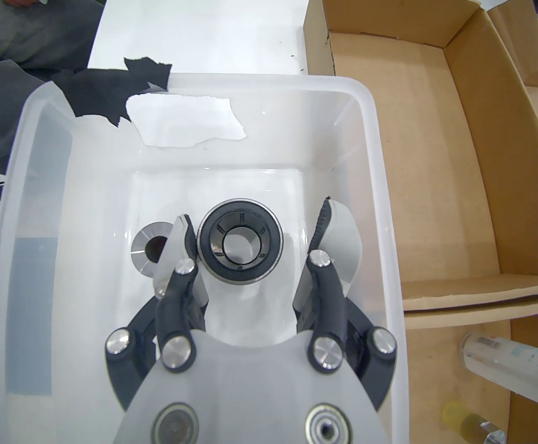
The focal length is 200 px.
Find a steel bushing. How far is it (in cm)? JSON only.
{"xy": [151, 251], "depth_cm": 13.7}
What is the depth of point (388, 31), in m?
0.238
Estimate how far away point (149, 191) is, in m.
0.194
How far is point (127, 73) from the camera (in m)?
0.103
